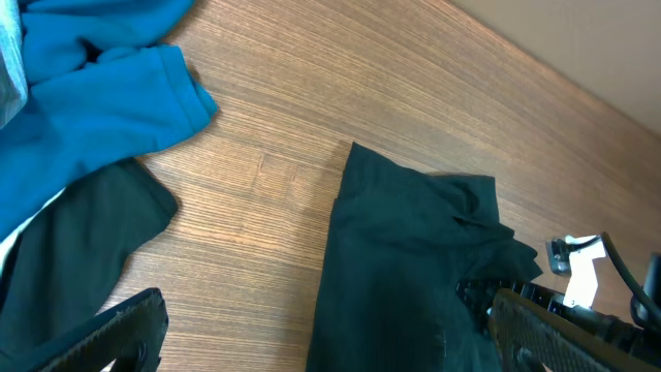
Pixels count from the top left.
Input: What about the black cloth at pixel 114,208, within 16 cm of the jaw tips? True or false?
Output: false
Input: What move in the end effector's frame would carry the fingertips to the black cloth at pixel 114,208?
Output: 17.7 cm left, 6.3 cm down, 16.5 cm forward
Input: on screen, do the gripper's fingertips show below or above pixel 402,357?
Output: above
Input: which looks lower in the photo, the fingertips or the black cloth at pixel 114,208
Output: the fingertips
